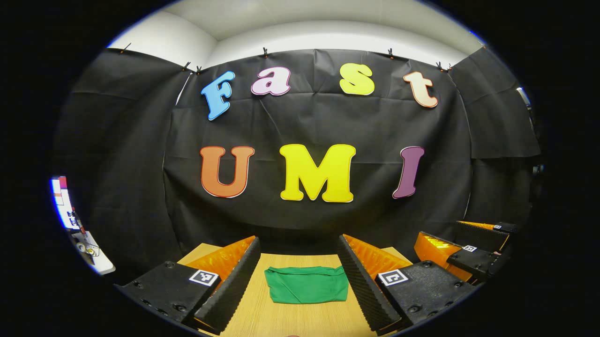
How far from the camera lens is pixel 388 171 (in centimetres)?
65.2

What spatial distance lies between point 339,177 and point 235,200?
0.519 metres

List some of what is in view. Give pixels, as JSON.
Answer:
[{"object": "light wood-grain tabletop", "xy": [300, 318]}]

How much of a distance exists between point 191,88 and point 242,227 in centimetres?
110.3

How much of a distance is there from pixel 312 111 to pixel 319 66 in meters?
0.335

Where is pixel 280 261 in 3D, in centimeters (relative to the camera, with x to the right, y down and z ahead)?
(-9.2, 50.2, 60.1)

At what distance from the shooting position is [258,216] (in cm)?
68.9

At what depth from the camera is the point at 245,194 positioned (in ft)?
2.272

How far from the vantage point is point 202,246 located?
0.613m

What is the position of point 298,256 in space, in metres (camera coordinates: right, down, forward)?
(-0.006, 0.496, 0.649)

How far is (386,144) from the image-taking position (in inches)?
25.75

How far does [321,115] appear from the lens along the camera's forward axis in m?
0.657

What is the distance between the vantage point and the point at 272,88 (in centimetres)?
69.0

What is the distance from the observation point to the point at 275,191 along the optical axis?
2.267 feet

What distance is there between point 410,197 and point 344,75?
0.837 meters
